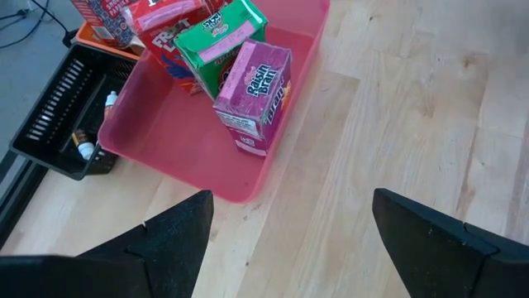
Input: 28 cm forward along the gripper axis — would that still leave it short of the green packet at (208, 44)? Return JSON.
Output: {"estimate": false}
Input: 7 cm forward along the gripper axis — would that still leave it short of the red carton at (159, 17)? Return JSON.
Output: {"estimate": true}
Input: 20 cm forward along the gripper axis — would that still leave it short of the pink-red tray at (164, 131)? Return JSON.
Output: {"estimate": true}
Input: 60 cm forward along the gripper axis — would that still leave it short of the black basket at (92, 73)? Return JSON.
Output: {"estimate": false}
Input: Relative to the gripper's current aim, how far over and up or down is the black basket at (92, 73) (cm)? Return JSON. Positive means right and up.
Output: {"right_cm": -25, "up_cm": 3}
